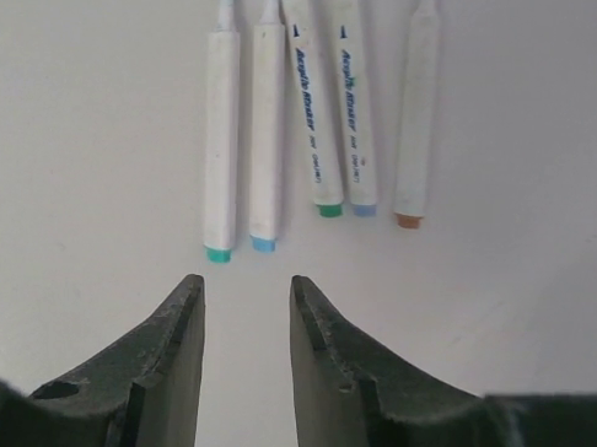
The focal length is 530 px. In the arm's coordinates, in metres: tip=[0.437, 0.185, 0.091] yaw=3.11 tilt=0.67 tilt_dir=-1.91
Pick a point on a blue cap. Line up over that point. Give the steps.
Blue cap: pixel (262, 244)
Going straight down, the gripper lands at: (206, 218)
Error right in the picture ~ 0.023 m
Error up in the picture ~ -0.012 m
Picture right, in the arm's axes = (cos(yaw), sin(yaw)) = (cos(3.11), sin(3.11)) = (-1.000, 0.032)
Picture up, in the arm's axes = (-sin(yaw), cos(yaw)) = (-0.032, -1.000)
Move = error right * picture right + error up * picture up = 0.023 * (-1.000, 0.032) + (-0.012) * (-0.032, -1.000) = (-0.023, 0.013) m
Target = tip + move = (0.437, 0.185) + (-0.023, 0.013) = (0.414, 0.198) m
Distance to move = sqrt((-0.023)**2 + 0.013**2) = 0.026 m
Lined up to begin with (within 0.02 m)? 0.026 >= 0.02, so no
